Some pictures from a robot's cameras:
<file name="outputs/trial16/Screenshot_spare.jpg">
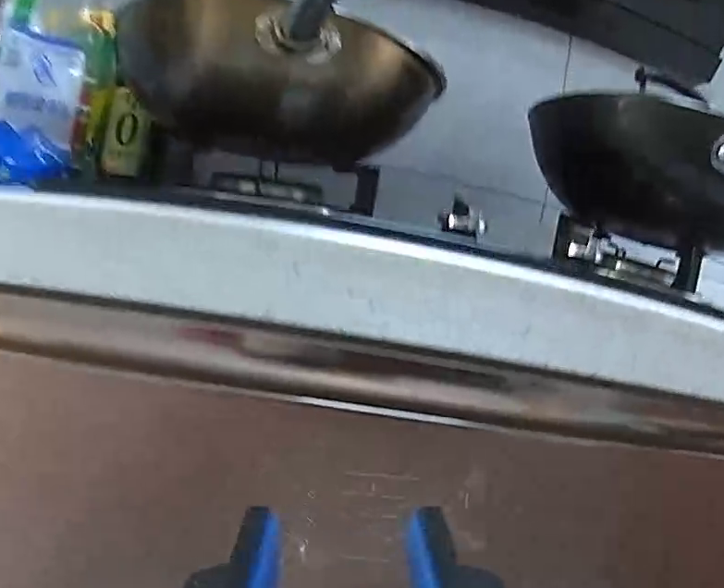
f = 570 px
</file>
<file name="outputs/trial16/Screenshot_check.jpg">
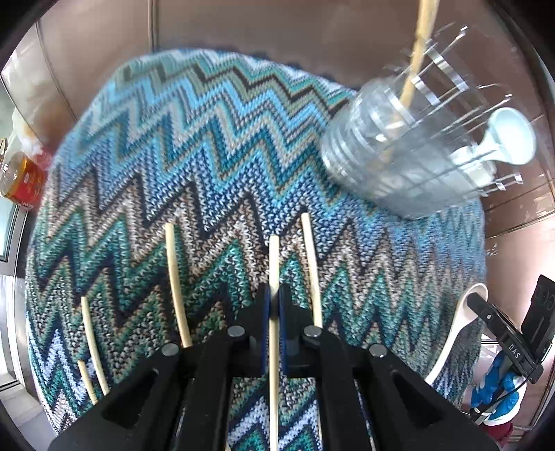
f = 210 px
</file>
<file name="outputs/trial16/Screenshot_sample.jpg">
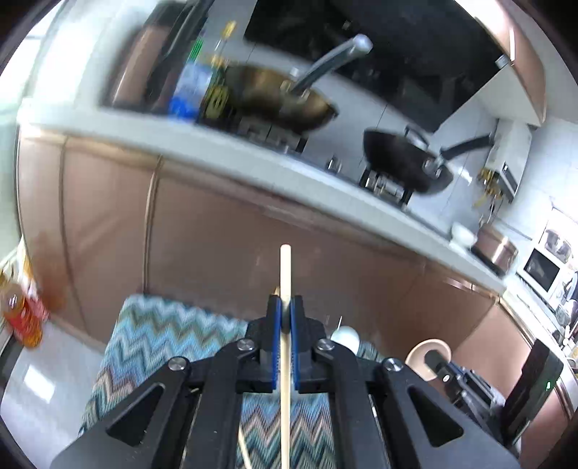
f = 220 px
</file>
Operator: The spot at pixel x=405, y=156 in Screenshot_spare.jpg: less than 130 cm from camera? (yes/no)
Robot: yes
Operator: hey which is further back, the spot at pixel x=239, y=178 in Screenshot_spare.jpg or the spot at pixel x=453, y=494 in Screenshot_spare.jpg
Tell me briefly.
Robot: Looks like the spot at pixel x=239, y=178 in Screenshot_spare.jpg.
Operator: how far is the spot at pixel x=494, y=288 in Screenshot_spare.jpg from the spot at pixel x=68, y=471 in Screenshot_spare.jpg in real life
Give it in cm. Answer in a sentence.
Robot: They're about 25 cm apart.
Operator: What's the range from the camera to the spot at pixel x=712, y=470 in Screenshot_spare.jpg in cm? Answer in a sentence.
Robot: That's 31 cm.
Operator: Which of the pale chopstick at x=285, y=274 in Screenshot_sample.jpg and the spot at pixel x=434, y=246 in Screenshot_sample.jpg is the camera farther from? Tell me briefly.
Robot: Probably the spot at pixel x=434, y=246 in Screenshot_sample.jpg.
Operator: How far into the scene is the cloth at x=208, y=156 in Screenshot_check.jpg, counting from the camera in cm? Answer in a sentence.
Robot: Its depth is about 15 cm.
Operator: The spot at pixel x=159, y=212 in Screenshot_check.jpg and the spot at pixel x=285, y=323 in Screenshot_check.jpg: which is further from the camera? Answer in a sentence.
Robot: That would be the spot at pixel x=159, y=212 in Screenshot_check.jpg.
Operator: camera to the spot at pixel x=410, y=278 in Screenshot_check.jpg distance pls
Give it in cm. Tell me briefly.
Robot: Somewhere near 18 cm.
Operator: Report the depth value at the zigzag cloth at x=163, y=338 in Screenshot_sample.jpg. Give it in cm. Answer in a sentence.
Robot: It's roughly 34 cm from the lens.
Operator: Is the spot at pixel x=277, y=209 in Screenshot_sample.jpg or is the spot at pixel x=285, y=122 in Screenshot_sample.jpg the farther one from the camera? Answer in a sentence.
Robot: The spot at pixel x=285, y=122 in Screenshot_sample.jpg is more distant.
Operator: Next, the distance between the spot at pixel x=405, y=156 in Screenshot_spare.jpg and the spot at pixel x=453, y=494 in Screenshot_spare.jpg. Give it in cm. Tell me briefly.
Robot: Close to 63 cm.
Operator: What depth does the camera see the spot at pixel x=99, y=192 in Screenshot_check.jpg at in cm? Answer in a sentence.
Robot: The camera is 12 cm from the spot at pixel x=99, y=192 in Screenshot_check.jpg.
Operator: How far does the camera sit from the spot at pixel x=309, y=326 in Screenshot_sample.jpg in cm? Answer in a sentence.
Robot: The camera is 10 cm from the spot at pixel x=309, y=326 in Screenshot_sample.jpg.
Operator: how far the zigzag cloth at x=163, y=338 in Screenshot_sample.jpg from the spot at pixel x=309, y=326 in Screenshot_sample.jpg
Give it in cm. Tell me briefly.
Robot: Somewhere around 37 cm.
